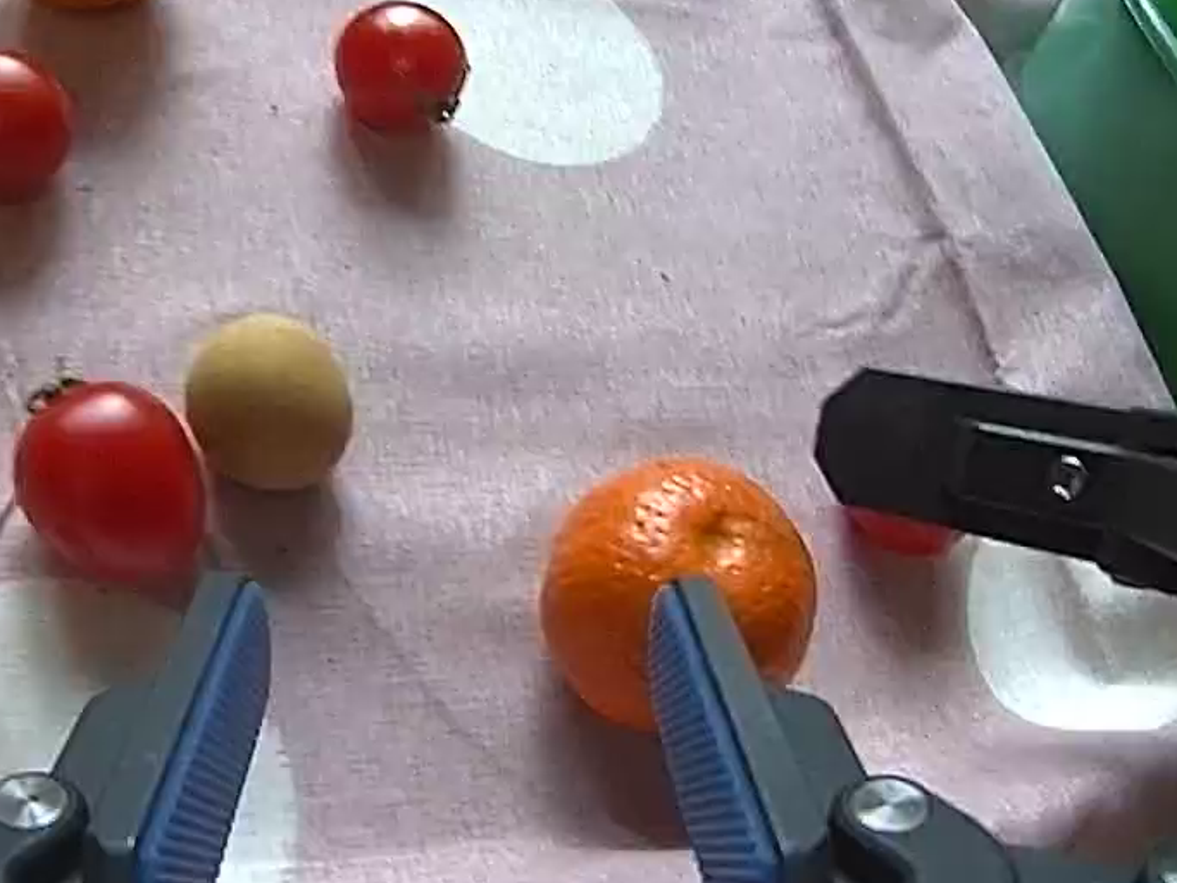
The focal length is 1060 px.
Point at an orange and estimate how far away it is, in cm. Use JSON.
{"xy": [664, 519], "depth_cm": 15.2}
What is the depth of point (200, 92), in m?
0.22
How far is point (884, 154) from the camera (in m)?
0.25
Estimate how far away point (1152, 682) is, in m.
0.18
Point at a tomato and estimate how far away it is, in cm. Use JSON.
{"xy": [109, 464], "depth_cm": 14.4}
